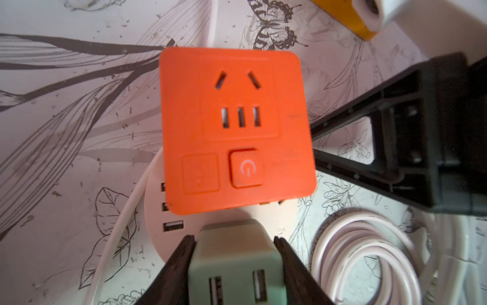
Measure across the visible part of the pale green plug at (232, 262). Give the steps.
Actual span ~ 3.7 cm
Edges: (190, 262), (282, 262)
Apparent span = 282 - 190 = 92 px
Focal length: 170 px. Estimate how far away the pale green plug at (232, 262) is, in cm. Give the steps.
Distance from the camera = focal length * actual span / apparent span = 170 * 3.7 / 92 = 6.8 cm
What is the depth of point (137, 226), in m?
0.130
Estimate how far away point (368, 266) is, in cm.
16.5
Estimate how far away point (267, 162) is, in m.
0.071
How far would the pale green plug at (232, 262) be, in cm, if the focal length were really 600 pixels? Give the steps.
Distance from the camera = focal length * actual span / apparent span = 600 * 3.7 / 92 = 24.1 cm
